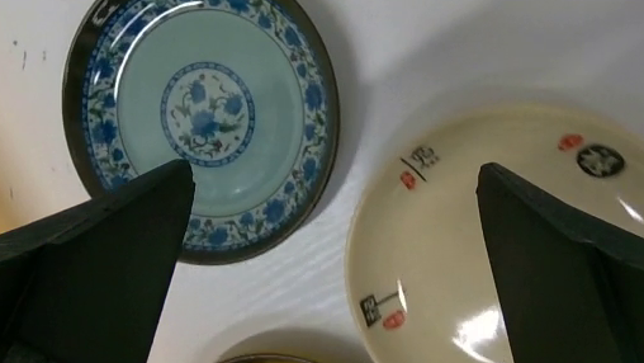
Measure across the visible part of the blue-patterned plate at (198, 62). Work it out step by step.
Physical size ≈ 15.0 cm
Edges: (85, 18), (323, 188)
Apparent size = √((323 - 85)² + (188 - 18)²) = 292 px
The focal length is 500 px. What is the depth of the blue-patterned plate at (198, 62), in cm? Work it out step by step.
Distance = focal length × physical size / apparent size = 500 × 15.0 / 292 = 25.7 cm
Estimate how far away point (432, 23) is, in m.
0.225
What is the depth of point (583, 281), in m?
0.081
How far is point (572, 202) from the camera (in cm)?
21.4
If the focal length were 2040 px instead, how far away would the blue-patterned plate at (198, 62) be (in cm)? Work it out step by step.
Distance = focal length × physical size / apparent size = 2040 × 15.0 / 292 = 104.8 cm
